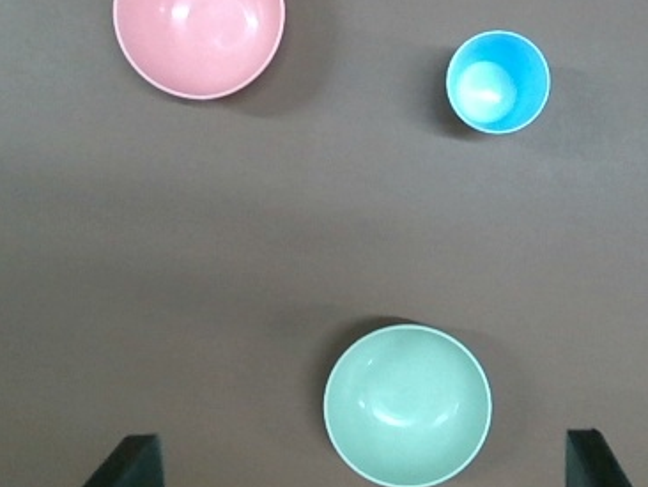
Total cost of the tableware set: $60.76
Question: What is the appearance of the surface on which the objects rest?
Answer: A plain greyish-brown surface

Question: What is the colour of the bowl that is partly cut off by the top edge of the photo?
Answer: Pink

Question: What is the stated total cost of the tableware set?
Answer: $60.76

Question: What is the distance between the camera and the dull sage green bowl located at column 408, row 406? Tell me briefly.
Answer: Depth: 604 mm.

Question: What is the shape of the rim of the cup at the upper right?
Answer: Round

